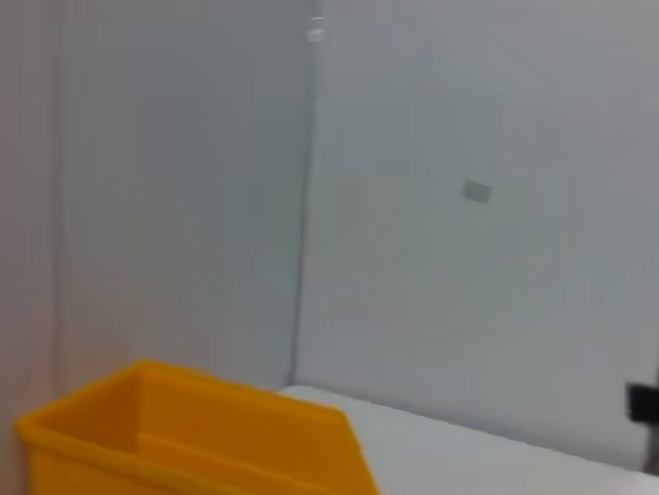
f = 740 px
(1) What's the camera depth reading for the spot at (575,167)? Answer in inches.
Solution: 30.5
(2) Give me the depth of the spot at (45,68). Answer in inches.
Solution: 19.0
(3) Work out how far the spot at (251,333) is from the spot at (575,167). Answer in inches.
Solution: 15.2
(4) Compare the depth of the spot at (172,440) and the spot at (369,204); which is closer to the camera?
Solution: spot at (172,440)
(5) Which one's further back, the spot at (254,479) or the spot at (491,181)?
Solution: spot at (491,181)
(6) how far away is the spot at (491,181) from the spot at (45,68)
Answer in inches.
Solution: 19.2
(7) Estimate the distance from the camera to the spot at (251,333). Answer in inches.
Solution: 31.8
